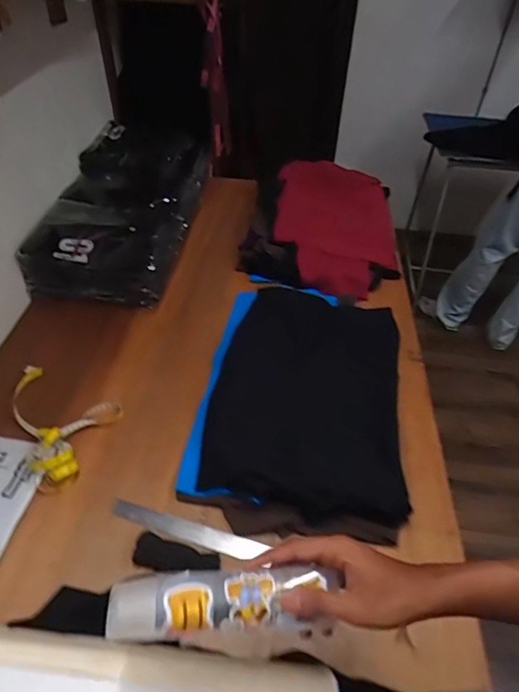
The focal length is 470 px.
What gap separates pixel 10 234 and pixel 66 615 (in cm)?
86.5

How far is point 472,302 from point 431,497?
1.59 meters

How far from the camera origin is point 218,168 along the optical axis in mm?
1572

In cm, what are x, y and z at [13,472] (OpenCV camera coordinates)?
(-41.6, 21.5, 80.1)

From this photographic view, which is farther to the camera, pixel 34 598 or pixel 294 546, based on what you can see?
pixel 34 598

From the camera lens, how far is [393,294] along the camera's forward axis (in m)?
1.20

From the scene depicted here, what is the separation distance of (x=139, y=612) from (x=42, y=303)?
82.3 cm

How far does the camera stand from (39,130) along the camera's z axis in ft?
3.84

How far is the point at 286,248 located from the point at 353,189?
0.35m

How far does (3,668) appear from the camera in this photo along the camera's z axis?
464mm

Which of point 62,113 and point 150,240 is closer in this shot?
point 150,240

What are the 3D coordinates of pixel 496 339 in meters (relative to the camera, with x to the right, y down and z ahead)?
(1.120, -0.030, 2.241)

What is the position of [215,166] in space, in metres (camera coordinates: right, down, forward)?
(-0.145, -0.592, 1.566)

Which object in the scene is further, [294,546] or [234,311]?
[234,311]

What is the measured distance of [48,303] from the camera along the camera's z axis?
1044 millimetres

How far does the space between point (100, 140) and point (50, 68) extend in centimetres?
21.1

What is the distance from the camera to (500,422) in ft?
6.39

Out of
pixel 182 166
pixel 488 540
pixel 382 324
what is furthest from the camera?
pixel 488 540

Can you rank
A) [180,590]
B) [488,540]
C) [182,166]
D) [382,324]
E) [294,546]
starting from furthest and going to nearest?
[488,540], [182,166], [382,324], [294,546], [180,590]

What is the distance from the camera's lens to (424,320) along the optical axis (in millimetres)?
2281

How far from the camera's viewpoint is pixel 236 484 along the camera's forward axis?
2.486ft

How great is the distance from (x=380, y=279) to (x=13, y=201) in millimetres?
912

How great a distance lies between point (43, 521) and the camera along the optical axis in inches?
29.24
